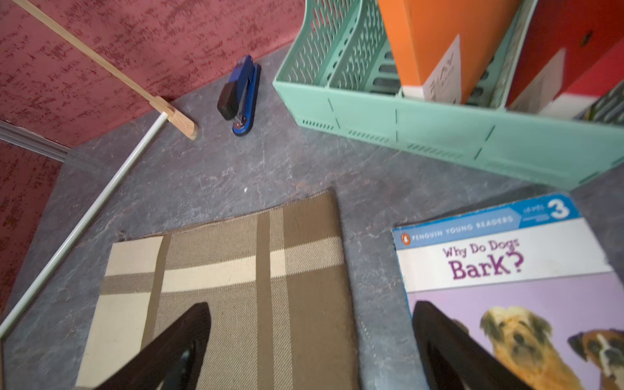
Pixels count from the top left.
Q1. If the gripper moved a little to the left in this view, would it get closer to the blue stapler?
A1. Yes

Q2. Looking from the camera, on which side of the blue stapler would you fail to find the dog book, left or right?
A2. Left

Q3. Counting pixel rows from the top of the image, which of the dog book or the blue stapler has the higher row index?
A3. The dog book

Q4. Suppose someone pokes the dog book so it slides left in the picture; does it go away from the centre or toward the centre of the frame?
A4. Toward the centre

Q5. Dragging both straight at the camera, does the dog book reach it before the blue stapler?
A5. Yes

